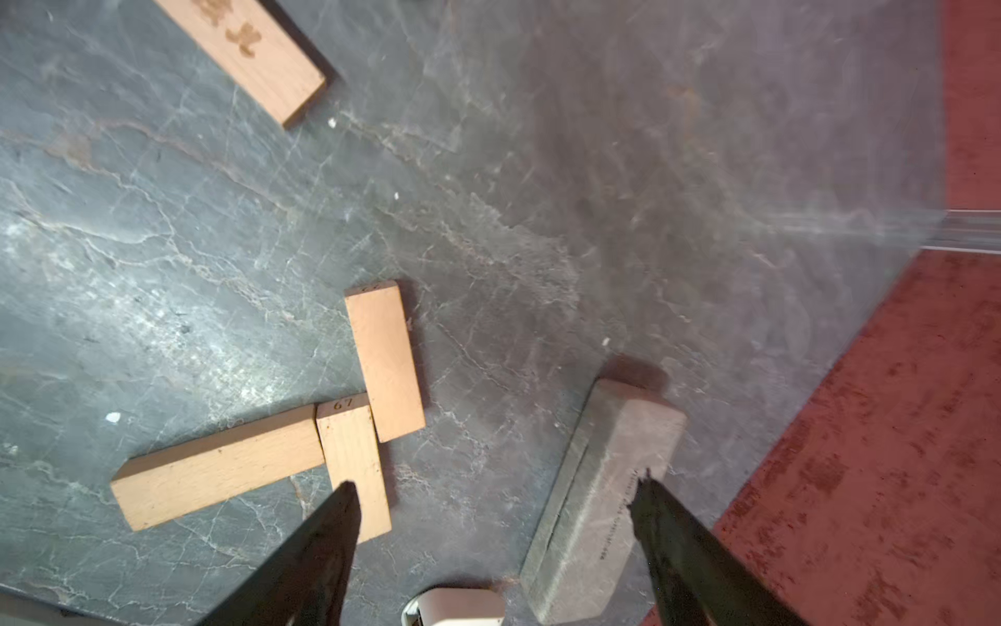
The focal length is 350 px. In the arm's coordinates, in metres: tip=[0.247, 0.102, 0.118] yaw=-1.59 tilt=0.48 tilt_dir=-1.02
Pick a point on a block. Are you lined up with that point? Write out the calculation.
Block: at (168, 483)
Spot straight below the gripper: (416, 362)
Gap right in the picture ≈ -0.107 m
Gap up in the picture ≈ -0.030 m
Picture right, in the arm's axes = (cos(yaw), sin(yaw)) = (cos(-1.59), sin(-1.59)) = (-0.019, -1.000)
Picture up, in the arm's axes = (-sin(yaw), cos(yaw)) = (1.000, -0.019)
Move = gap right × picture right + gap up × picture up = -0.107 × (-0.019, -1.000) + (-0.030) × (1.000, -0.019) = (-0.028, 0.108) m
Target = tip + move = (0.247, 0.102) + (-0.028, 0.108) = (0.219, 0.210) m
Distance to move = √((-0.028)² + 0.108²) = 0.112 m
Lined up (within 0.02 m)? 0.112 ≥ 0.02, so no
